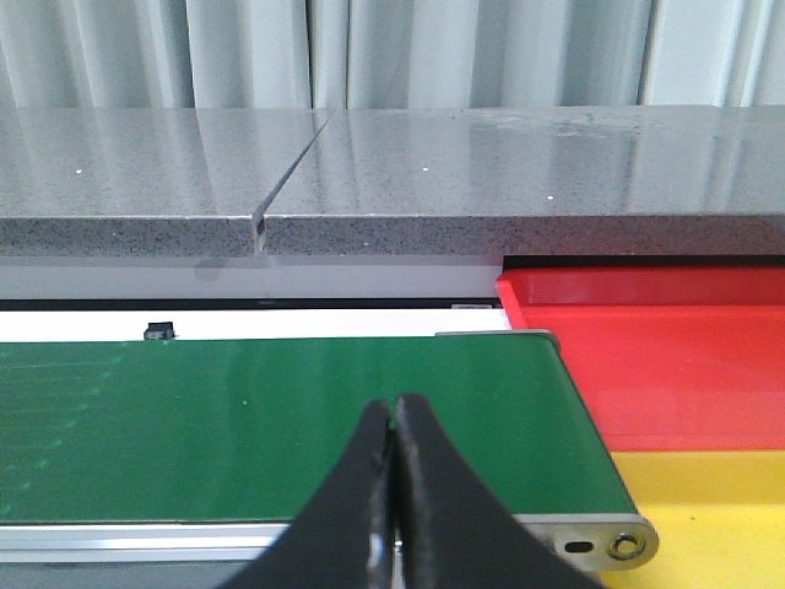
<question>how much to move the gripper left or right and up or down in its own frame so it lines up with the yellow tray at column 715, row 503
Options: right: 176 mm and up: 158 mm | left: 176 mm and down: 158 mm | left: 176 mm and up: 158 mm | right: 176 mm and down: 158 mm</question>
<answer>right: 176 mm and down: 158 mm</answer>
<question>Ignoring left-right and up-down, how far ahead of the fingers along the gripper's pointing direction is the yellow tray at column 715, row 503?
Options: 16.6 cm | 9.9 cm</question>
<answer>16.6 cm</answer>
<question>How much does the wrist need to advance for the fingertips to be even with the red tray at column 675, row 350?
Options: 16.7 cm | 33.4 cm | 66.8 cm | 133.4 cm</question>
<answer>33.4 cm</answer>
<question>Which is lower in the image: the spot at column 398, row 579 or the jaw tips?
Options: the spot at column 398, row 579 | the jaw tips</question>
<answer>the spot at column 398, row 579</answer>
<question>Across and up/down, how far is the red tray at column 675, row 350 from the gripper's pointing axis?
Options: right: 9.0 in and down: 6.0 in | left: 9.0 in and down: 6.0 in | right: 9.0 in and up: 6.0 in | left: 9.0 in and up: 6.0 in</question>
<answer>right: 9.0 in and down: 6.0 in</answer>
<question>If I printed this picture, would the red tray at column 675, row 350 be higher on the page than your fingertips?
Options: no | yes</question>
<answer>yes</answer>
